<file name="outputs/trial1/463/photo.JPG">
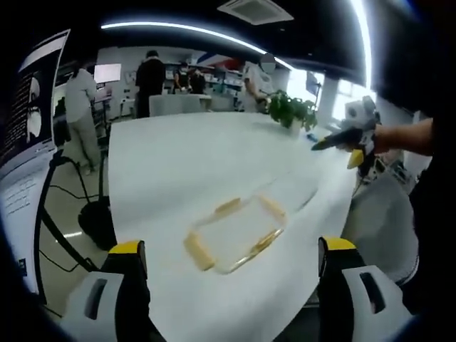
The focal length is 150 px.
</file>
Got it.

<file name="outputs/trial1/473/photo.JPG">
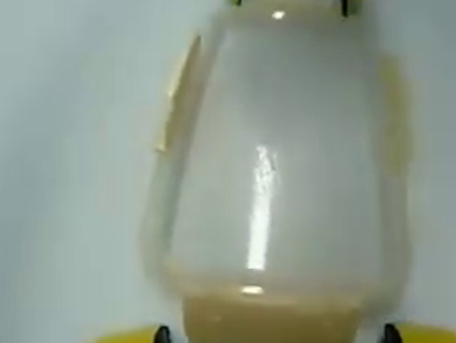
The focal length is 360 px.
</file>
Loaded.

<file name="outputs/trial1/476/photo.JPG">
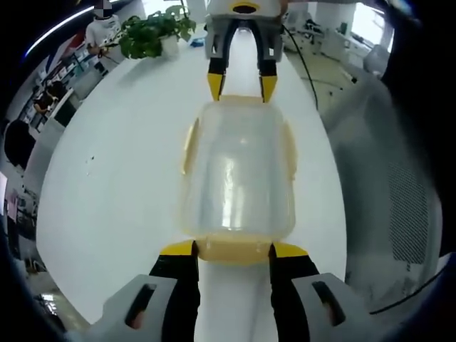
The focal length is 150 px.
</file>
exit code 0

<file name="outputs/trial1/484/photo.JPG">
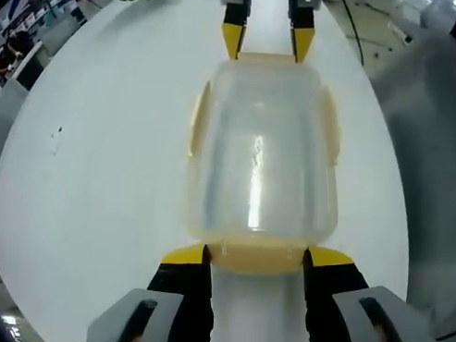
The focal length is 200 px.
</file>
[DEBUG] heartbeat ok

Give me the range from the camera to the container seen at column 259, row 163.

7.9 inches

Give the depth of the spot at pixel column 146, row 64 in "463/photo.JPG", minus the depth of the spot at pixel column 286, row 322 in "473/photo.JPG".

56.5 inches

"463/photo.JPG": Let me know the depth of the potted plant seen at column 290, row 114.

36.2 inches

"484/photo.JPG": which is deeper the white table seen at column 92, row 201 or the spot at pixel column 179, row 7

the spot at pixel column 179, row 7

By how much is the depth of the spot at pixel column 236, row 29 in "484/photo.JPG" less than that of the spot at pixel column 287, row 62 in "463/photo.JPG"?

147.5 inches

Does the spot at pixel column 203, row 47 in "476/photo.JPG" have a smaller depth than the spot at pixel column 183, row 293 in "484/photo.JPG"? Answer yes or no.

no

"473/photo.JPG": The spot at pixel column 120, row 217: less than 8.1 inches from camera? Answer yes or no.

yes

